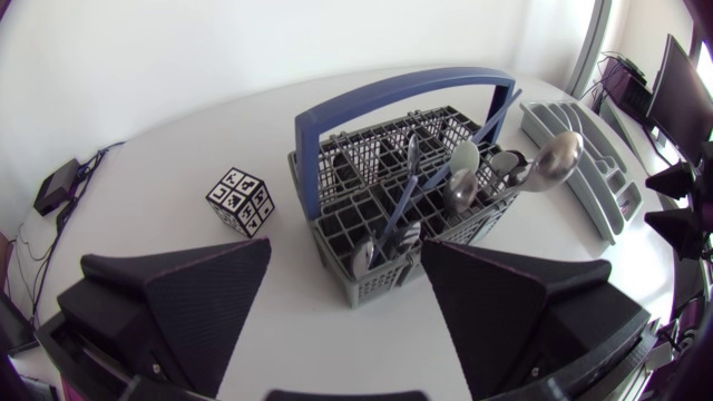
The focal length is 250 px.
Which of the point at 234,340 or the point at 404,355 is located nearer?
the point at 234,340

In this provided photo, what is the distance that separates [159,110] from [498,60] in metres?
1.078

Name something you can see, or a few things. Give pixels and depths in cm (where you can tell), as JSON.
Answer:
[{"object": "small cube", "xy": [240, 201], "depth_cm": 28.7}, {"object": "flat black box", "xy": [54, 185]}]

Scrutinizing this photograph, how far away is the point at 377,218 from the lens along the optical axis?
7.76 inches

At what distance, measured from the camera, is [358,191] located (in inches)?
8.46

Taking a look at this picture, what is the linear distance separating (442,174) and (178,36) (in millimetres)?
576

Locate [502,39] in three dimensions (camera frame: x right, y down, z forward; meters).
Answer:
(0.541, -0.491, 0.646)

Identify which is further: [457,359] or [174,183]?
[174,183]

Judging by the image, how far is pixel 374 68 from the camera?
632 millimetres

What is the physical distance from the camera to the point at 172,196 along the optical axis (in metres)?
0.370

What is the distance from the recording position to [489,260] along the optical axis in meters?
0.066

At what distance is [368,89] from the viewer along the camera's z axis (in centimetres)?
14.9

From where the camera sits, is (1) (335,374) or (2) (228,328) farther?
(1) (335,374)

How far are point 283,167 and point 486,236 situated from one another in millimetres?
327

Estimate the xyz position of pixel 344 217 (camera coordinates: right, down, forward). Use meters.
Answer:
(-0.001, 0.029, 0.201)

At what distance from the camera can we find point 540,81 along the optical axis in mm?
646

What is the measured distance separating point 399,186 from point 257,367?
0.813ft

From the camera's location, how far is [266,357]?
0.222 meters
